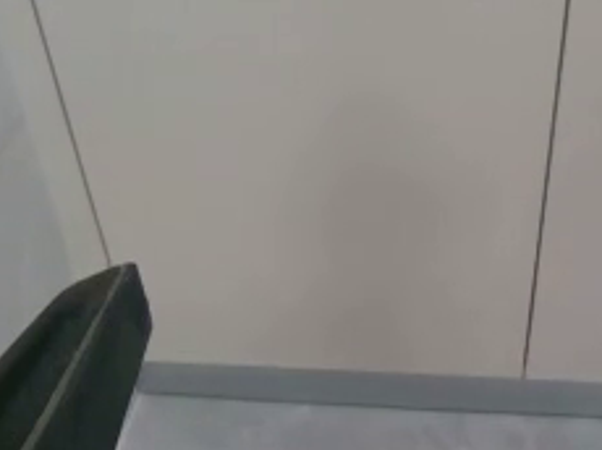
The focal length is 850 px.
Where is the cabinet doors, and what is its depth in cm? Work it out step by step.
Pixel: (328, 82)
Endpoints: (69, 111), (550, 111)
Span in pixels = 550 − 69 = 481 px
Physical span ≈ 40.6 cm
Distance = focal length × physical span / span in pixels = 850 × 40.6 / 481 = 71.7 cm
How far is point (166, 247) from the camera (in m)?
0.819
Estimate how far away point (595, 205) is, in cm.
76.3
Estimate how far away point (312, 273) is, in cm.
83.7
